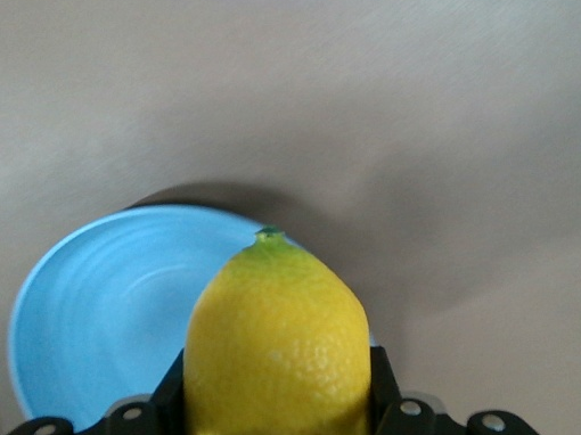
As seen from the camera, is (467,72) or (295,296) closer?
(295,296)

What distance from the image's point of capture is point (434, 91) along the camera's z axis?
201 millimetres

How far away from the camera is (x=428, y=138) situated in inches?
8.21

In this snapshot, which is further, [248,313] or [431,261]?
[431,261]

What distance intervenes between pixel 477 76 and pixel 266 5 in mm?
103

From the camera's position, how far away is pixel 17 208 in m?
0.254

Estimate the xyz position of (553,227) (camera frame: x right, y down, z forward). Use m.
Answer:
(0.131, 0.005, 0.213)

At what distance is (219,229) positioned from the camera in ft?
0.732

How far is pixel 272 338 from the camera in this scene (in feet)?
0.389

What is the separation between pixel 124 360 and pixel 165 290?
54mm

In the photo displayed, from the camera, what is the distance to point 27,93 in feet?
0.759

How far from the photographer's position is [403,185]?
217mm

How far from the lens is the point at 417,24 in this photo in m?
0.194

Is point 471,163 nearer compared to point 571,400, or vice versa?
point 471,163

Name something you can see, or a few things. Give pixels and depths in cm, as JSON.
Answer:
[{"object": "blue plate", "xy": [93, 321], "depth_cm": 25.6}, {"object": "lemon", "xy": [276, 356], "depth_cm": 11.7}]

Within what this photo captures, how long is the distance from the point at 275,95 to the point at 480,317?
0.522 ft

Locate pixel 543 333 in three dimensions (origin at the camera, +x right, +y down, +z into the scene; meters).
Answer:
(0.137, 0.062, 0.231)

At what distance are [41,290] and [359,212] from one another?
172 millimetres
